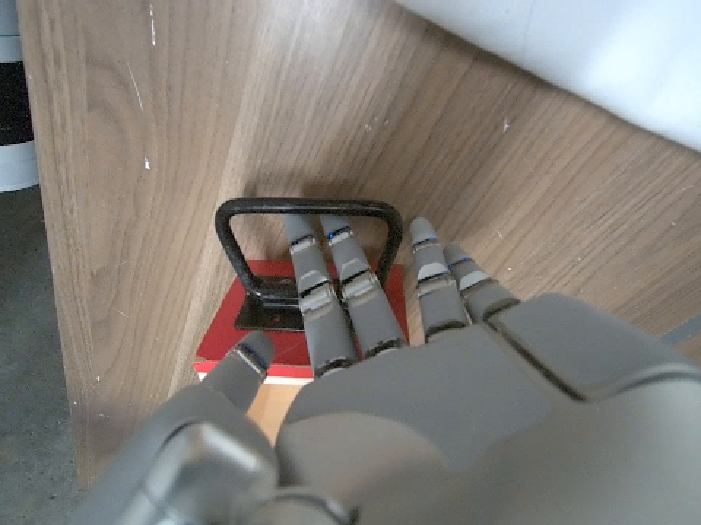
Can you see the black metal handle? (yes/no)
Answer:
yes
